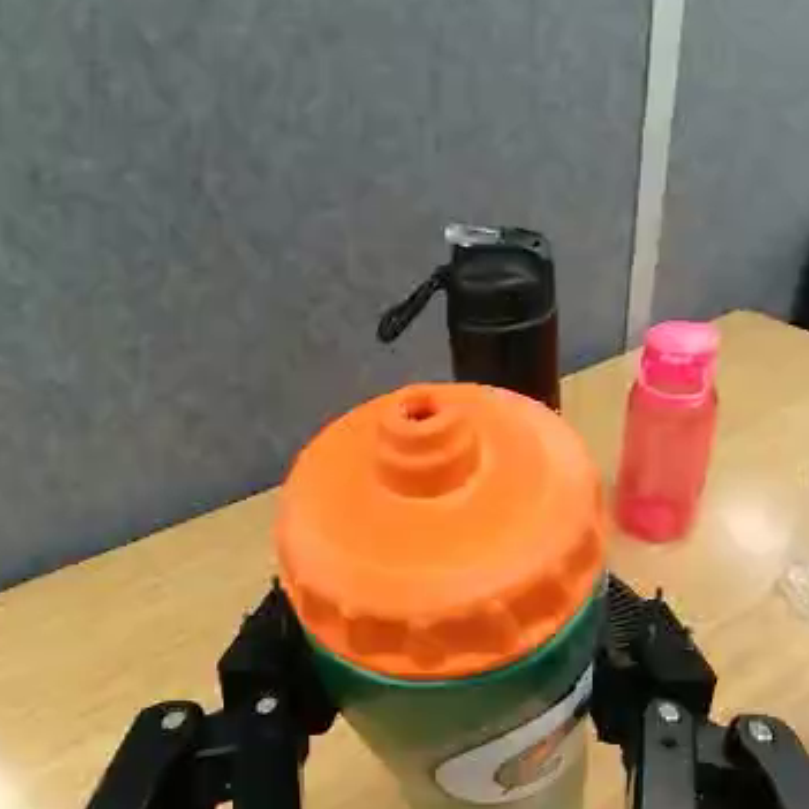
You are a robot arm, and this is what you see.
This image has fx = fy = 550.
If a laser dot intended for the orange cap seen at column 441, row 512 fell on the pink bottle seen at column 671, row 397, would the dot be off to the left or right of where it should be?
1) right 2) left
1)
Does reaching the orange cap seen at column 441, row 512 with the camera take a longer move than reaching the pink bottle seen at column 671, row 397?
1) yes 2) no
2)
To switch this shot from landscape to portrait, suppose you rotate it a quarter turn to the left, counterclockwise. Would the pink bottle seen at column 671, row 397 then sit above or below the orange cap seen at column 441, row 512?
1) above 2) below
1)
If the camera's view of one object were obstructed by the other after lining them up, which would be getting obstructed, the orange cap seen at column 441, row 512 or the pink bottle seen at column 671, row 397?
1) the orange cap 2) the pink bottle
2)
